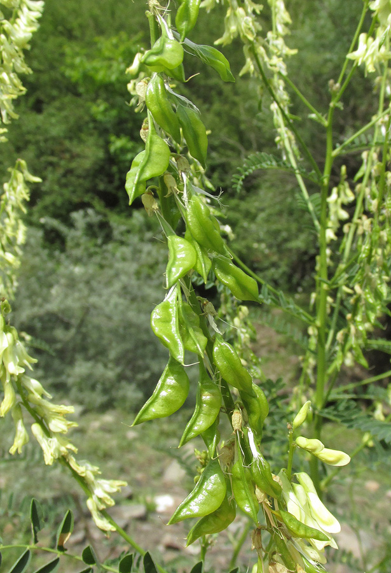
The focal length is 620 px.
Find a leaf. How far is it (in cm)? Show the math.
Position in the image: (266, 165)
Edges: (236, 170), (313, 171)
Size in the image = √((313 − 236)² + (171 − 170)²) = 77 px
Physical size ≈ 3.4 cm
Depth = focal length × physical size / size in the image = 620 × 3.4 / 77 = 27.4 cm
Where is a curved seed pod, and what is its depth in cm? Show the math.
Position in the image: (244, 486)
Edges: (236, 433), (255, 524)
Size in the image = √((255 − 236)² + (524 − 433)²) = 93 px
Physical size ≈ 2.1 cm
Depth = focal length × physical size / size in the image = 620 × 2.1 / 93 = 14.0 cm
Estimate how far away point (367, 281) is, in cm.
25.9
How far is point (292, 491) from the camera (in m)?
0.15
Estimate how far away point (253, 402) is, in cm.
14.3
